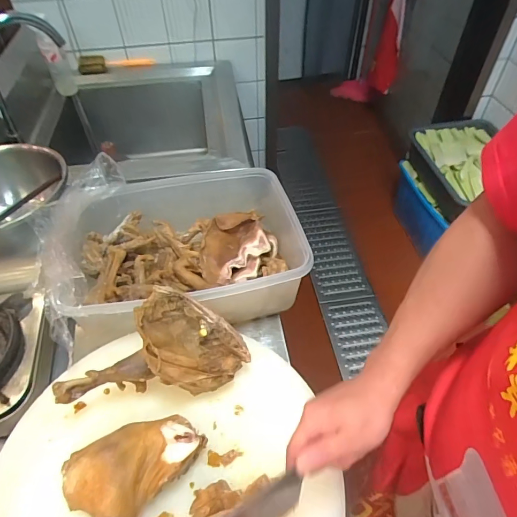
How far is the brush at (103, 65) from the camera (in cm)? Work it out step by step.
Edges: (78, 64), (155, 64)
True size across the view: about 28.1 cm
Apparent size = 155 - 78 = 77 px
Focal length: about 380 px
Depth = focal length * true size / apparent size = 380 * 28.1 / 77 = 138.7 cm
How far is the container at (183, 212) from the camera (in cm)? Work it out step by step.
Edges: (44, 276), (311, 248)
True size across the view: about 46.9 cm
Apparent size = sqrt((311 - 44)^2 + (276 - 248)^2) = 268 px
Depth = focal length * true size / apparent size = 380 * 46.9 / 268 = 66.5 cm
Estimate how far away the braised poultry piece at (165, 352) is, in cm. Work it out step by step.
Edges: (54, 383), (229, 381)
True size across the view: about 22.9 cm
Apparent size = sqrt((229 - 54)^2 + (383 - 381)^2) = 175 px
Depth = focal length * true size / apparent size = 380 * 22.9 / 175 = 49.7 cm
